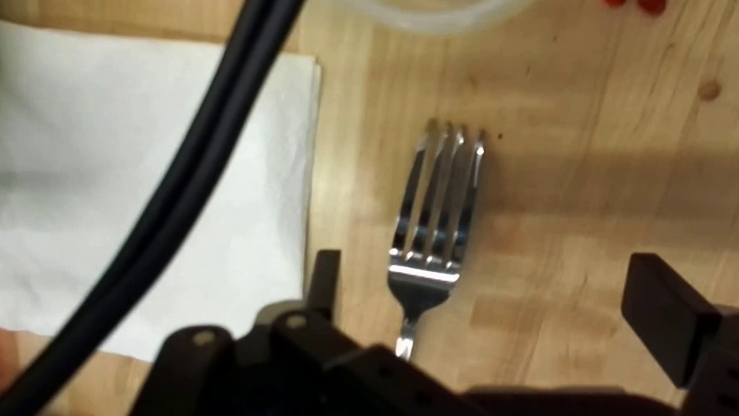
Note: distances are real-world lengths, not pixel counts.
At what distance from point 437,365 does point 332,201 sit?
0.262 feet

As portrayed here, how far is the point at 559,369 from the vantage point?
19.9 centimetres

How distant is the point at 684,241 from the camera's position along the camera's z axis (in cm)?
17.4

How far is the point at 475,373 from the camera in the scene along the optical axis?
0.21 metres

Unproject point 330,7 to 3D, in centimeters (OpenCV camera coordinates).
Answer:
(-1.3, -6.9, 18.3)

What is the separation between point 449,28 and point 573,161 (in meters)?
0.06

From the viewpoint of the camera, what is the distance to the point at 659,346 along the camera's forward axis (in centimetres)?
13.7

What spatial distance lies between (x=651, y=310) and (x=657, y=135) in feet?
0.20

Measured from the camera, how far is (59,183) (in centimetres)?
23.0

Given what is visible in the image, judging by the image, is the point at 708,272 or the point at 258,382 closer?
the point at 258,382

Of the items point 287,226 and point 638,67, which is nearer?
point 638,67

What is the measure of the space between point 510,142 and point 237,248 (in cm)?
11.7

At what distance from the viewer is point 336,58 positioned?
187 millimetres

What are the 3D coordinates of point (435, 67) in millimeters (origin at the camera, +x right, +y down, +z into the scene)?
(23, -48, 179)

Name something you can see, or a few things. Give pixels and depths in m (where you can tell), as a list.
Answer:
- silver fork [425,278]: 0.191 m
- white napkin [149,176]

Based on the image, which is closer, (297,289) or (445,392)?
(445,392)

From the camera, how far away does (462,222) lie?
0.607 ft

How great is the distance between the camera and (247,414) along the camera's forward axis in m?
0.11
